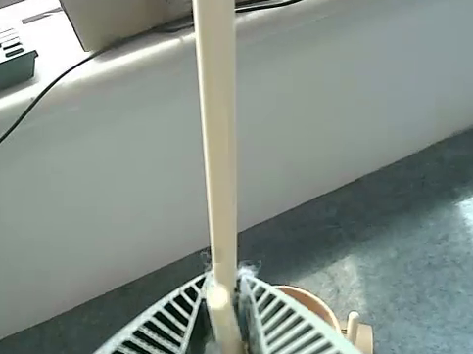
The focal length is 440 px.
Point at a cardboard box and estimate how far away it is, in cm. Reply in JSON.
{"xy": [105, 11], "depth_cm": 34.6}
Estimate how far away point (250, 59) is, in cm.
40.7
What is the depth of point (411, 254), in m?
0.49
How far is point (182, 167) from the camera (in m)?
0.46
